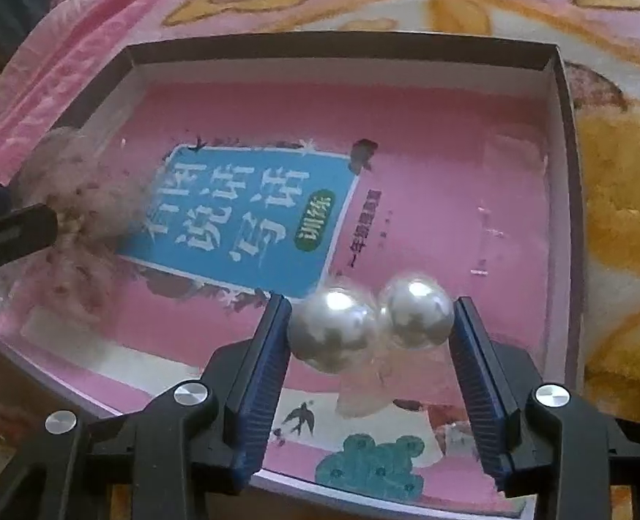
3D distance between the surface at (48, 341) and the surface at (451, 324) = 20.5 cm.
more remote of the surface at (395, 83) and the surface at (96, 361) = The surface at (395, 83).
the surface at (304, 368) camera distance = 17.6 cm.
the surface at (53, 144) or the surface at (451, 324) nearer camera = The surface at (451, 324).
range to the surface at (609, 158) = 19.2 cm.
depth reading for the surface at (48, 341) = 20.8 cm.
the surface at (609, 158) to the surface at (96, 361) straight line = 27.6 cm.
